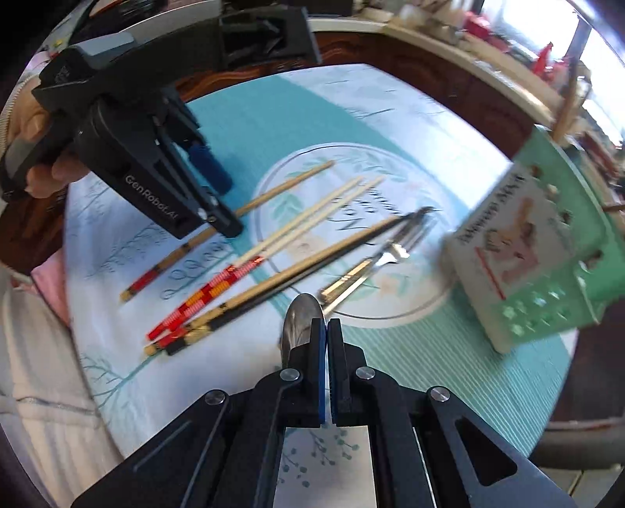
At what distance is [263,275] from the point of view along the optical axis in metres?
0.137

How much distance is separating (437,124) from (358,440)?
0.328 meters

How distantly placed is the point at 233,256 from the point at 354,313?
8.0 cm

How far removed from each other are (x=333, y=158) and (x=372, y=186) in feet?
0.136

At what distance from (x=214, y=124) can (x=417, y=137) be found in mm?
212

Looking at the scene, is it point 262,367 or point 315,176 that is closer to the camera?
point 262,367

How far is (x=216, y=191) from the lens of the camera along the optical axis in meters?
0.155

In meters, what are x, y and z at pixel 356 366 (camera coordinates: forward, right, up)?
(0.077, 0.012, -0.034)

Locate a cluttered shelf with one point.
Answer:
[488, 43]

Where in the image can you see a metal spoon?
[301,324]

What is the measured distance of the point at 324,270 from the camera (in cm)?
14.3

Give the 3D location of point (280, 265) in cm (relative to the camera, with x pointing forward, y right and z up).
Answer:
(14.0, -2.5, 0.2)

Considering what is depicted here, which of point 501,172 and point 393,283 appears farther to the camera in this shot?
point 501,172

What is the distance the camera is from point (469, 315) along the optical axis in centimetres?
14.0

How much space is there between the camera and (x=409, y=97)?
10.30 inches

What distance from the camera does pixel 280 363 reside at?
11.8 centimetres

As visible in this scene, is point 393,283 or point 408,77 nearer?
point 393,283

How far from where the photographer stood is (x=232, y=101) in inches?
8.43

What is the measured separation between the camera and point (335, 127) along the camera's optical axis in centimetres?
20.2
